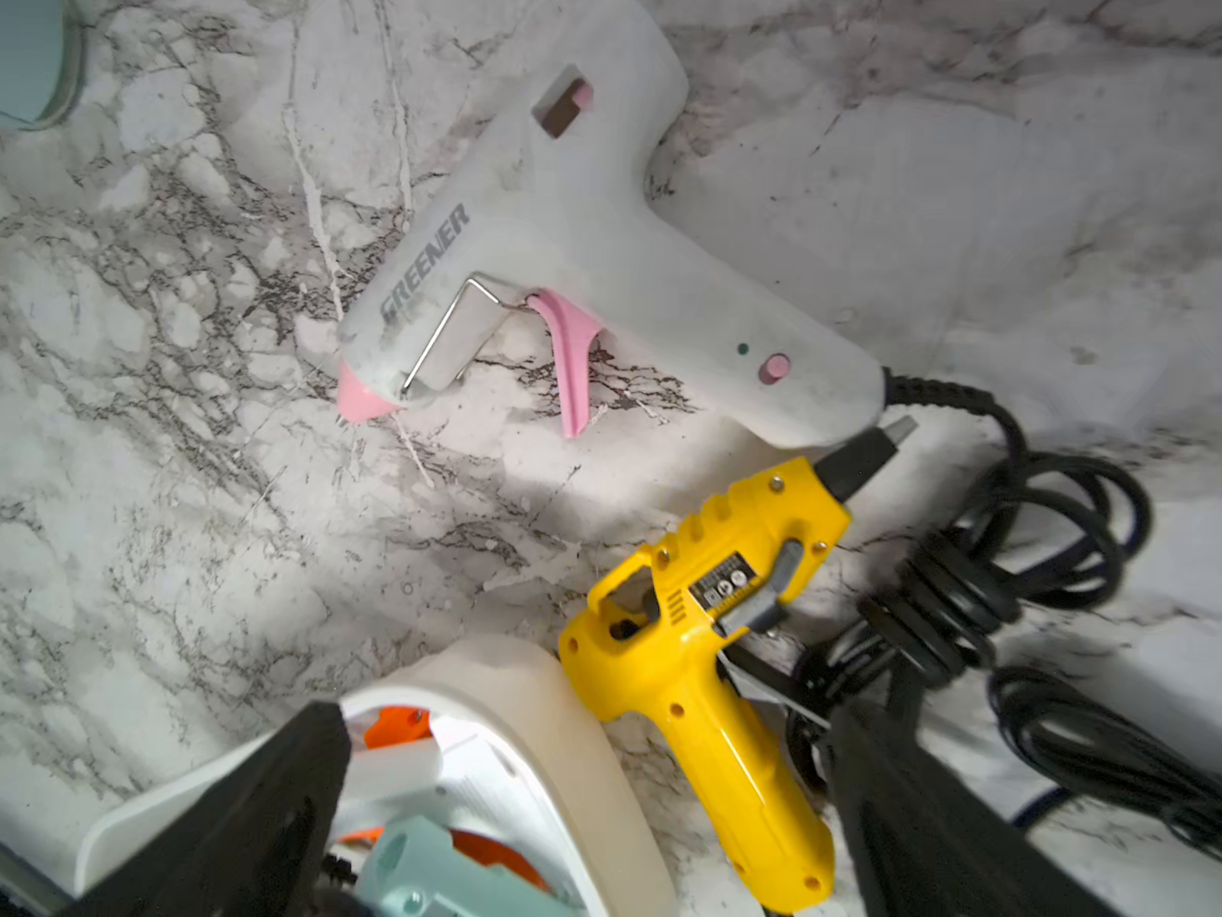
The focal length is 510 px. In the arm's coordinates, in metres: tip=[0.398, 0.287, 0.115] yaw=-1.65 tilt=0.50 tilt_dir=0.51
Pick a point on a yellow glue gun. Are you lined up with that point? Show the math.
Yellow glue gun: pixel (698, 659)
Where the gripper would land: (656, 603)
Offset right in the picture ≈ 0.014 m
Offset up in the picture ≈ -0.017 m
Picture right, in the arm's axes = (cos(yaw), sin(yaw)) = (cos(-1.65), sin(-1.65)) = (-0.079, -0.997)
Picture up, in the arm's axes = (-sin(yaw), cos(yaw)) = (0.997, -0.079)
Move = offset right × picture right + offset up × picture up = 0.014 × (-0.079, -0.997) + (-0.017) × (0.997, -0.079) = (-0.018, -0.013) m
Goal = tip + move = (0.398, 0.287) + (-0.018, -0.013) = (0.380, 0.274) m
Length of the move = √((-0.018)² + (-0.013)²) = 0.022 m
Lined up (within 0.02 m)? 0.022 ≥ 0.02, so no
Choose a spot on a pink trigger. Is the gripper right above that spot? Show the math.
Pink trigger: pixel (571, 346)
Where the gripper would land: (656, 603)
Offset right in the picture ≈ -0.032 m
Offset up in the picture ≈ 0.078 m
Picture right, in the arm's axes = (cos(yaw), sin(yaw)) = (cos(-1.65), sin(-1.65)) = (-0.079, -0.997)
Picture up, in the arm's axes = (-sin(yaw), cos(yaw)) = (0.997, -0.079)
Move = offset right × picture right + offset up × picture up = -0.032 × (-0.079, -0.997) + 0.078 × (0.997, -0.079) = (0.080, 0.026) m
Goal = tip + move = (0.398, 0.287) + (0.080, 0.026) = (0.478, 0.313) m
Length of the move = √(0.080² + 0.026²) = 0.084 m
Lined up (within 0.02 m)? 0.084 ≥ 0.02, so no
